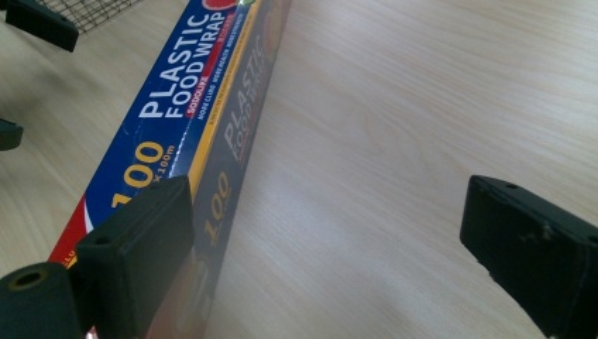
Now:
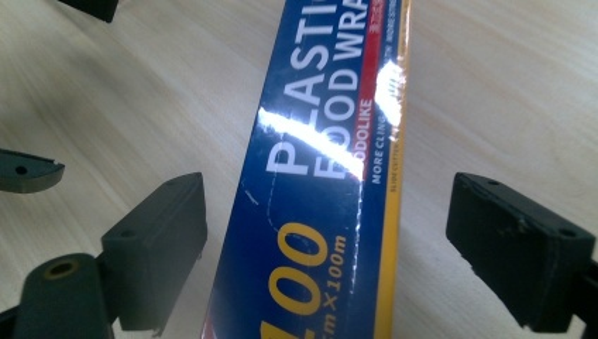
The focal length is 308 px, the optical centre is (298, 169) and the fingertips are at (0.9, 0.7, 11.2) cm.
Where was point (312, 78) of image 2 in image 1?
[178, 67]
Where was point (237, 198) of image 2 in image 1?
[117, 133]
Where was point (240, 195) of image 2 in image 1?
[119, 131]
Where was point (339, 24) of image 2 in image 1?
[201, 38]
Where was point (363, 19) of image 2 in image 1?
[215, 35]
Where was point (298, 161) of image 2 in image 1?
[158, 110]
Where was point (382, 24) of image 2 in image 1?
[226, 38]
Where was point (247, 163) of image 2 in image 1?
[128, 114]
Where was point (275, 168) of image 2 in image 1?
[144, 115]
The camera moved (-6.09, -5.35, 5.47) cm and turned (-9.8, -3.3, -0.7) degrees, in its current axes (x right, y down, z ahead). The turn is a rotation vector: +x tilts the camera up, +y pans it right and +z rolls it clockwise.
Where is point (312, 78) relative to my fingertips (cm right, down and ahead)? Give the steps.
In image 1: (178, 67)
Lens distortion: small
Corrected for the turn = (178, 67) rotated by (9.8, 3.3, 0.7) degrees = (192, 6)
Parallax in x = 192 − 312 = -120 px
Pixels from centre = 192 − 298 = -106 px
Depth = (focal length × move right − pixels from centre × move ahead) ÷ parallax = (308 × (-6.09) − (-106) × 5.47) ÷ (-120) = (-1875.72 − (-579.82)) ÷ (-120) = -1295.9 ÷ (-120) = 10.8 cm
Right of the camera = (x − centre x) × depth ÷ focal length = (312 − 298) × 10.8 ÷ 308 = 0.5 cm
Down from the camera = (y − centre y) × depth ÷ focal length = (78 − 169) × 10.8 ÷ 308 = -3.2 cm
From the fingertips = (right, down, depth) − fingertips = (0.5, -3.2, 10.8) − (0.9, 0.7, 11.2) = (-0.4, -3.9, -0.4) cm
Between the fingers? no
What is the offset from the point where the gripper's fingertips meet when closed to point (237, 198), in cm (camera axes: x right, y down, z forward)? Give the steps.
In image 1: (117, 133)
Lens distortion: small
Corrected for the turn = (117, 133) rotated by (9.8, 3.3, 0.7) degrees = (135, 78)
Parallax in y = 78 − 198 = -120 px
Pixels from centre = 78 − 169 = -91 px
Depth = (focal length × move down − pixels from centre × move ahead) ÷ parallax = (308 × (-5.35) − (-91) × 5.47) ÷ (-120) = (-1647.8 − (-497.77)) ÷ (-120) = -1150.03 ÷ (-120) = 9.6 cm
Right of the camera = (x − centre x) × depth ÷ focal length = (237 − 298) × 9.6 ÷ 308 = -1.9 cm
Down from the camera = (y − centre y) × depth ÷ focal length = (198 − 169) × 9.6 ÷ 308 = 0.9 cm
From the fingertips = (right, down, depth) − fingertips = (-1.9, 0.9, 9.6) − (0.9, 0.7, 11.2) = (-2.8, 0.2, -1.6) cm
Between the fingers? maybe
